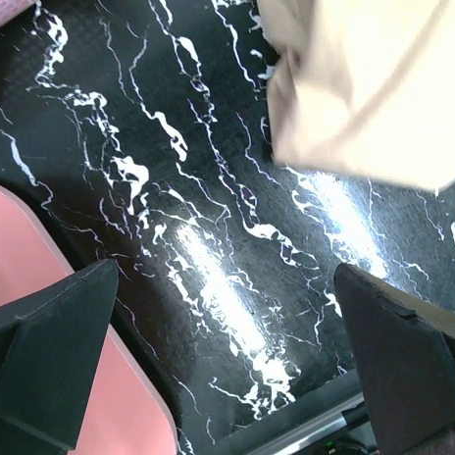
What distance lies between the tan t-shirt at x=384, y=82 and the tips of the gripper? 24.1 cm.
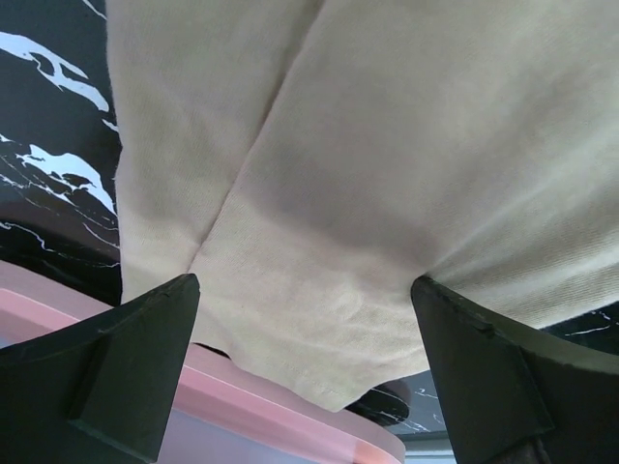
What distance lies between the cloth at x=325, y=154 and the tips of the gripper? 5.6 cm.
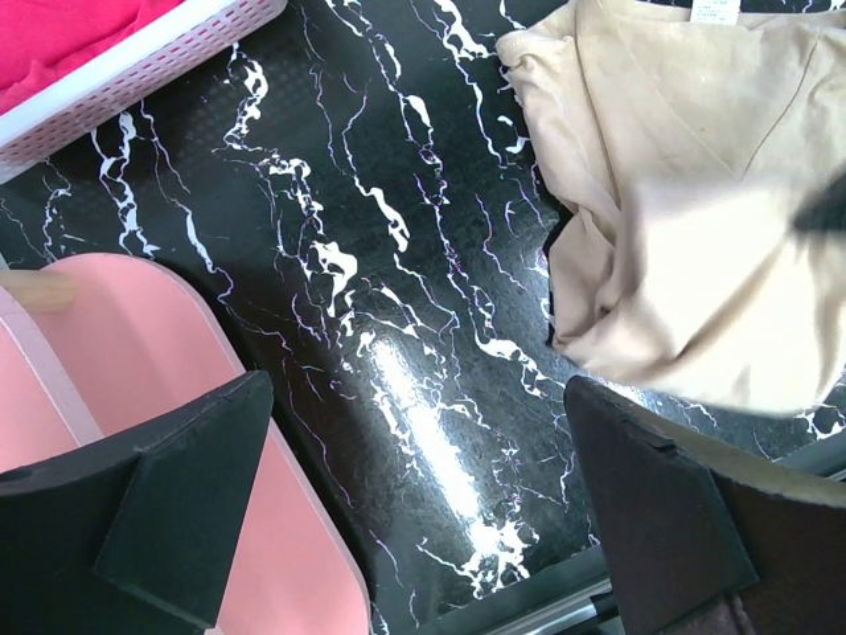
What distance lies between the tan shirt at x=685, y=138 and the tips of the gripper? 29.2 cm.
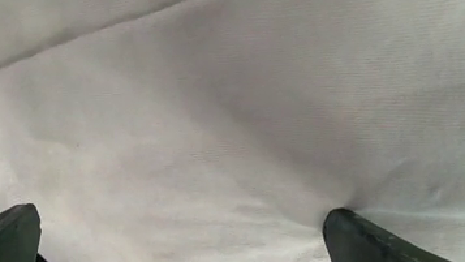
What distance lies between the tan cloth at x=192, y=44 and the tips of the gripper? 5.3 cm.
